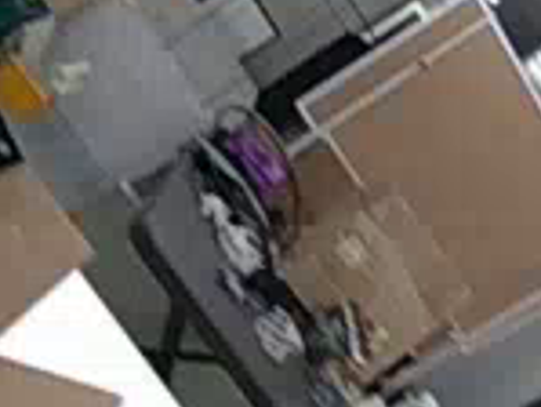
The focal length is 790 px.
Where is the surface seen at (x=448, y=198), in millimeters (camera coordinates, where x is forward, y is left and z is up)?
(3432, -776, 21)

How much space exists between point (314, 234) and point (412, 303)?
0.925ft

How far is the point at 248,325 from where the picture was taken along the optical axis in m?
1.43

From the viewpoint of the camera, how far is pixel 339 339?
1651 mm

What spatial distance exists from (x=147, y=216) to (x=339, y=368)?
1.784 ft

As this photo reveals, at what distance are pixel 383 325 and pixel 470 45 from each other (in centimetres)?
181.3

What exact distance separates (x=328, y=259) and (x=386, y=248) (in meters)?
0.14

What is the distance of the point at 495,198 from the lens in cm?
341.6

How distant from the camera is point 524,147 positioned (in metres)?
3.36

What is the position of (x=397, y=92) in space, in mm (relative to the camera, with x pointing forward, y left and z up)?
(3353, -539, 466)

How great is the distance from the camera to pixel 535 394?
16.873ft

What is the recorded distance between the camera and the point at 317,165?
3.45 m

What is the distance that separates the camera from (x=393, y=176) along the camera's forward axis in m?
3.43

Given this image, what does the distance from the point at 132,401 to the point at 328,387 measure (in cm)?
85.4

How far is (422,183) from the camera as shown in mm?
3427

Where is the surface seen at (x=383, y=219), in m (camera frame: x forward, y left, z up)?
(1.834, -0.262, -0.040)

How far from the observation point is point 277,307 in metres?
1.49
